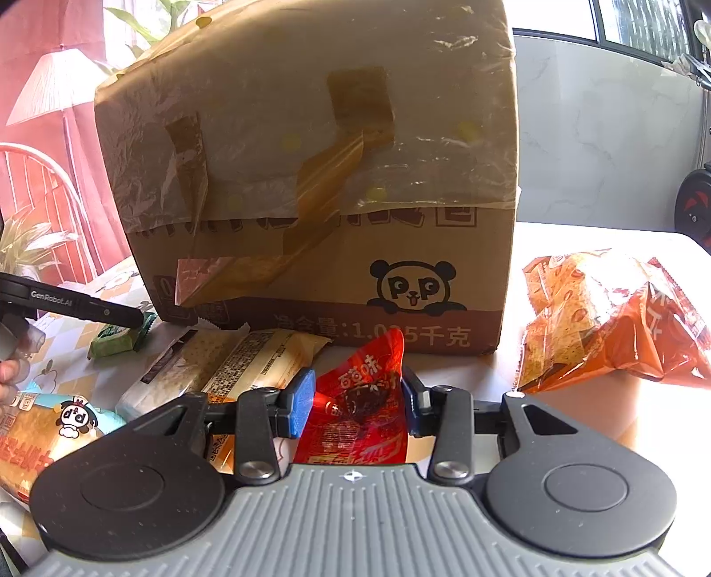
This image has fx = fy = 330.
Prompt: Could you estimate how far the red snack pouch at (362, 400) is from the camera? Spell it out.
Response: thirteen centimetres

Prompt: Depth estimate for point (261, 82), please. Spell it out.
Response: fourteen centimetres

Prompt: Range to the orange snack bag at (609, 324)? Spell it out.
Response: twelve centimetres

